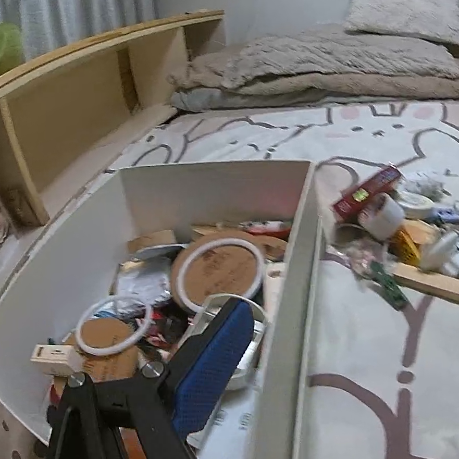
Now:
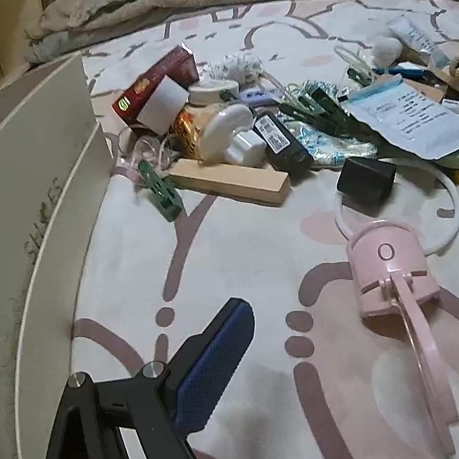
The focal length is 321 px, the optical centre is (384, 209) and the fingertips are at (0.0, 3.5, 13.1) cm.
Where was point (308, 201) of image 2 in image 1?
out of view
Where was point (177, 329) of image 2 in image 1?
[417, 386]
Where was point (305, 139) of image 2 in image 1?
out of view
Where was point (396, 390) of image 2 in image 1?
out of view
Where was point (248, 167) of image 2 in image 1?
[456, 278]
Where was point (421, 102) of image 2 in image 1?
out of view
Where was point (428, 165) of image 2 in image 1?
out of view
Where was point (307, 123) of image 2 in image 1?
out of view
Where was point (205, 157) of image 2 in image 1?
[424, 267]
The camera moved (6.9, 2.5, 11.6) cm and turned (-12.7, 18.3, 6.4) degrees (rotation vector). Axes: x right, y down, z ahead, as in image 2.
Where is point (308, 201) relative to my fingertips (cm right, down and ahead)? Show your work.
In image 1: out of view, so can't triangulate
Depth by eye ≈ 20.2 cm
Right of the camera = (x − centre x) × depth ÷ focal length = (308 − 384) × 20.2 ÷ 321 = -4.8 cm
Down from the camera = (y − centre y) × depth ÷ focal length = (201 − 209) × 20.2 ÷ 321 = -0.5 cm
Offset = (right, down, depth) − fingertips = (-4.8, -0.5, 20.2) − (0.0, 3.5, 13.1) = (-4.8, -4.0, 7.1) cm
Is that point where the fingertips would close? no
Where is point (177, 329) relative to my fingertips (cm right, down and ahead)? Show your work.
In image 1: (417, 386)
Lens distortion: too large to triangulate
Depth by eye ≈ 13.3 cm
Right of the camera ≈ -10.7 cm
Down from the camera ≈ 6.2 cm
Offset = (right, down, depth) − fingertips = (-10.7, 6.2, 13.3) − (0.0, 3.5, 13.1) = (-10.7, 2.7, 0.2) cm
Is that point where the fingertips would close? no
